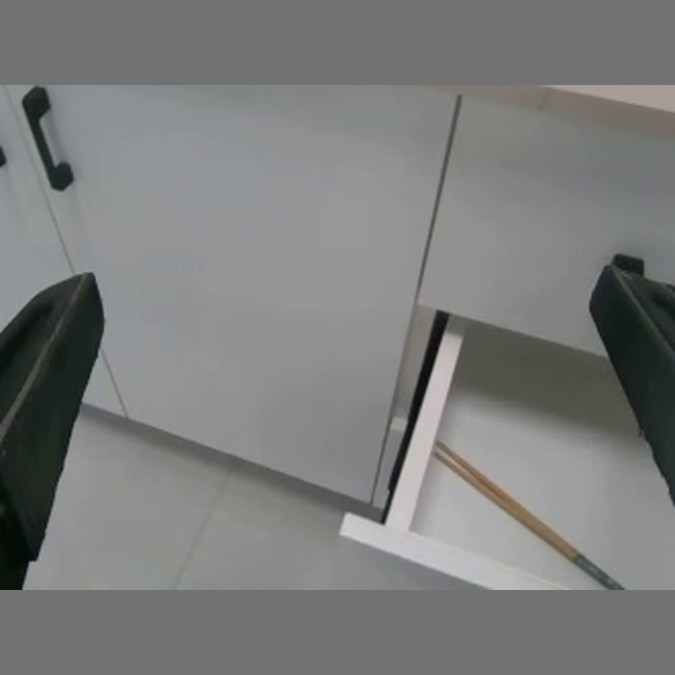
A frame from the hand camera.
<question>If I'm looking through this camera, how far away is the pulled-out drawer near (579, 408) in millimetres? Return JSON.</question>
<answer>{"value_mm": 767}</answer>
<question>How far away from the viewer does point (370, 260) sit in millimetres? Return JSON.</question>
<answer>{"value_mm": 592}</answer>
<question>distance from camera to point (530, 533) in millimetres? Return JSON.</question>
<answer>{"value_mm": 676}</answer>
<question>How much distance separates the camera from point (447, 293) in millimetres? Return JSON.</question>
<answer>{"value_mm": 594}</answer>
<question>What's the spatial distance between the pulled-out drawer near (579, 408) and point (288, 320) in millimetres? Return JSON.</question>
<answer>{"value_mm": 349}</answer>
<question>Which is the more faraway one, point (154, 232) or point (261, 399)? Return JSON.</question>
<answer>{"value": "point (261, 399)"}</answer>
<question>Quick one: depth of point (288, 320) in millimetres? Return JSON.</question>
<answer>{"value_mm": 691}</answer>
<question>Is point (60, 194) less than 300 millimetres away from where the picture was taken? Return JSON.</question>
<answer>{"value": false}</answer>
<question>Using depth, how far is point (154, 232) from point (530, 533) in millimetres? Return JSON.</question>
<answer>{"value_mm": 483}</answer>
